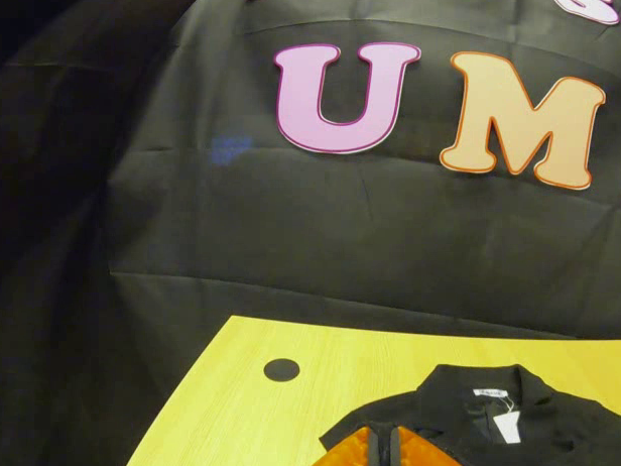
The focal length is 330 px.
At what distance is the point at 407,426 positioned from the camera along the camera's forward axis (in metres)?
0.278

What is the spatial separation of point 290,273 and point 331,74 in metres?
0.500

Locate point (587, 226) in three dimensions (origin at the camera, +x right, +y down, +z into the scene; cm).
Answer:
(55.5, -4.6, 47.6)

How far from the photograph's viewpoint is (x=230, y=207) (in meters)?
0.710

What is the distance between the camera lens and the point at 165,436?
271 millimetres

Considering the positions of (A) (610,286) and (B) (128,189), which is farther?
(B) (128,189)

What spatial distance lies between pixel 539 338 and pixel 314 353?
1.808 feet

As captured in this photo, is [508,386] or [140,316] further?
[140,316]

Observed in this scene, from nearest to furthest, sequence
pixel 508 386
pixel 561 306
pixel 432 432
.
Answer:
1. pixel 432 432
2. pixel 508 386
3. pixel 561 306

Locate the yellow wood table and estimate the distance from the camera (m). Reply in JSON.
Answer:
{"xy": [218, 426], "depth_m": 0.295}

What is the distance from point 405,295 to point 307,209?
0.292 metres

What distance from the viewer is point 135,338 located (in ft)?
2.706

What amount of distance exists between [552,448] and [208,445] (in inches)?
15.32

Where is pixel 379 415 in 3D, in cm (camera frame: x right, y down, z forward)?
(6.8, 23.0, 29.8)

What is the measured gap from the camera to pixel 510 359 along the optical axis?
391mm

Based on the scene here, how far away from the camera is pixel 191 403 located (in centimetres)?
33.0

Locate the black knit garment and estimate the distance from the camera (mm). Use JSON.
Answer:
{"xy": [520, 431], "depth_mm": 237}

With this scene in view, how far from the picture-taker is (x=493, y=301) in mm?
583

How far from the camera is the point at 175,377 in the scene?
0.863m
